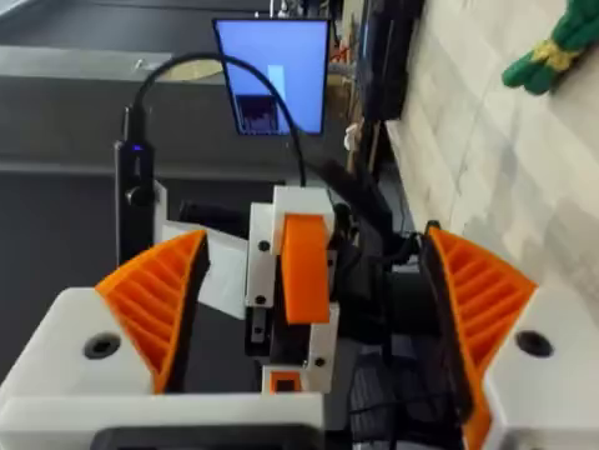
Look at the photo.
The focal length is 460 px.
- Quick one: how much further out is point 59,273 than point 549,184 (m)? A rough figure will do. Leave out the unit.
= 2.4
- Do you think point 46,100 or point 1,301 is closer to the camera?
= point 1,301
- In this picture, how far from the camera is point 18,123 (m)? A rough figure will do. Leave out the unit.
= 3.1
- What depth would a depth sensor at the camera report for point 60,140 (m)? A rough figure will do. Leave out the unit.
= 3.2
